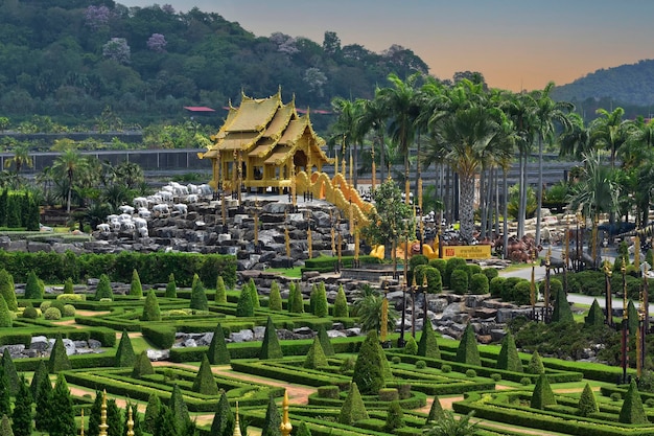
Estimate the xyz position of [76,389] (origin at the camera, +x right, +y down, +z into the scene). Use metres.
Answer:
(-10.01, 6.85, 73.06)

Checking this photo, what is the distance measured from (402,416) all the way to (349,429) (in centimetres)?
199

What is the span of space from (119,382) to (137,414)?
49.0ft

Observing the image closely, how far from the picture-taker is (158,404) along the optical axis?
64438 mm

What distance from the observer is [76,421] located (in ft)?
212

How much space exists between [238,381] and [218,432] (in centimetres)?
1388

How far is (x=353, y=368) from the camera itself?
3044 inches

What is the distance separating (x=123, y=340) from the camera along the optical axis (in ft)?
261

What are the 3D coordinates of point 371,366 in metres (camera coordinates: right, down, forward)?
(1.77, 5.92, 72.88)

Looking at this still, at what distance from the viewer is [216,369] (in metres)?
79.5

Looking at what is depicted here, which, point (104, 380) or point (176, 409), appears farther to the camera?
point (104, 380)

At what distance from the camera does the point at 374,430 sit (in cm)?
6438

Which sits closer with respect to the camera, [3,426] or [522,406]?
[3,426]

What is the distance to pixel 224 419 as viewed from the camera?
200ft

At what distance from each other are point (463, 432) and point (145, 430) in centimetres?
1185

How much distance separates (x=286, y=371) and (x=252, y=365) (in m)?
1.93

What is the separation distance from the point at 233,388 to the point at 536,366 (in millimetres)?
14350

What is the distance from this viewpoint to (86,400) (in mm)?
68125

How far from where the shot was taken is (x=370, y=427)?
64.8 metres

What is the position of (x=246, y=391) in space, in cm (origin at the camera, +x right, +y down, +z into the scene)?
(-315, 676, 7119)

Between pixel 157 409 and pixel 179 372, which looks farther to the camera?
pixel 179 372
